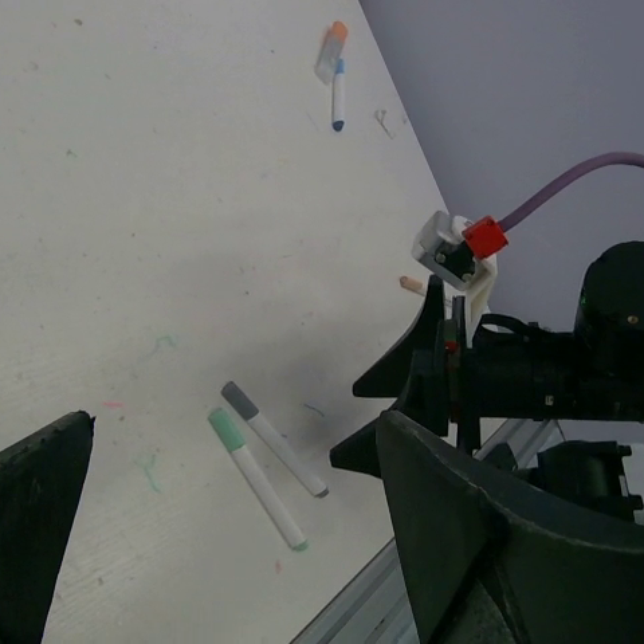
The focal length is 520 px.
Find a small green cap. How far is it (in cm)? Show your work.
Position in the image: (231, 436)
Edge pixels: (214, 411), (238, 448)
Apparent size = √((238 - 214)² + (448 - 411)²) = 44 px
True size ≈ 3.2 cm
Depth = focal length × true size / apparent size = 520 × 3.2 / 44 = 37.8 cm
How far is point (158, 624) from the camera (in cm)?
30.5
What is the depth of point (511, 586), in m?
0.071
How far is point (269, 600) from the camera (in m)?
0.361
